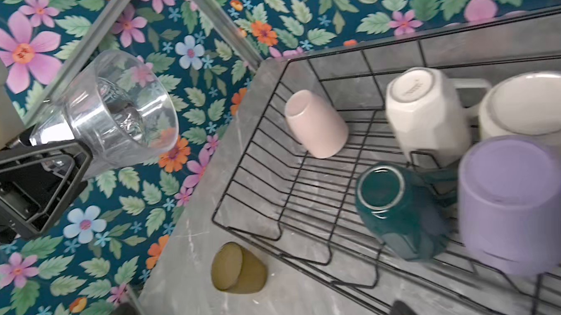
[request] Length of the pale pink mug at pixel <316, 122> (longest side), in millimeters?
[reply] Estimated 125 mm.
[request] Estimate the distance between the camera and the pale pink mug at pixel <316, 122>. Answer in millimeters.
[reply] Depth: 449 mm.
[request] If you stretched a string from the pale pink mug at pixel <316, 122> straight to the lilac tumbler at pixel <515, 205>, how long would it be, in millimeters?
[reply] Approximately 276 mm.
